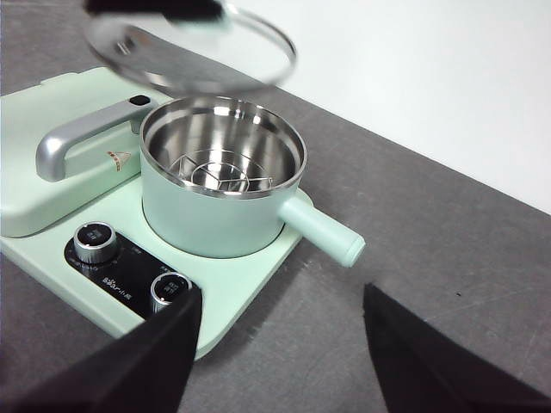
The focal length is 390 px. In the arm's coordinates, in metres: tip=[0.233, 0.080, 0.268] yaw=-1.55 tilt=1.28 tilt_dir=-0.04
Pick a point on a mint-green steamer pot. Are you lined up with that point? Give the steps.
Mint-green steamer pot: at (225, 161)
Spot straight below the gripper: below the picture
Offset right in the picture: about -0.038 m
Offset up in the picture: about 0.283 m
Picture right, in the arm's axes = (cos(yaw), sin(yaw)) = (cos(-1.55), sin(-1.55)) = (0.021, -1.000)
Picture up, in the arm's axes = (-sin(yaw), cos(yaw)) = (1.000, 0.021)
Move = offset right * picture right + offset up * picture up = -0.038 * (0.021, -1.000) + 0.283 * (1.000, 0.021) = (0.282, 0.044) m
New position = tip + move = (0.233, 0.080) + (0.282, 0.044) = (0.515, 0.124) m
Distance to move = sqrt(0.282^2 + 0.044^2) = 0.285 m
Lined up (within 0.02 m)? 0.285 >= 0.02, so no
